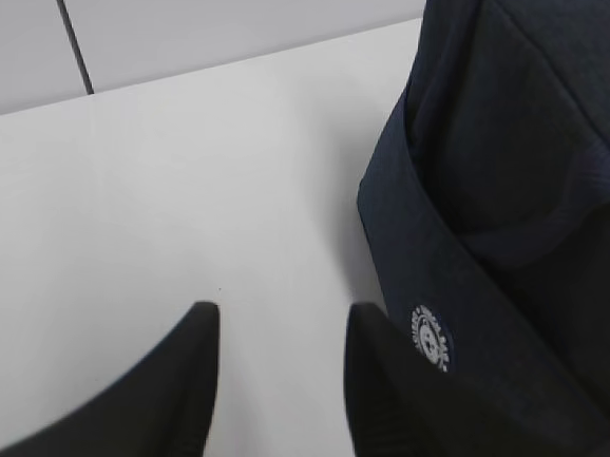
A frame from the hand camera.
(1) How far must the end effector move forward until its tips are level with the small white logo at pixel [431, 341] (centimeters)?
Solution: 10.8
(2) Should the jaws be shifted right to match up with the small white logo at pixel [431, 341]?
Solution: yes
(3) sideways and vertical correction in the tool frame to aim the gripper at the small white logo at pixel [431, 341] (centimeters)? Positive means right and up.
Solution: [7.3, -8.3]
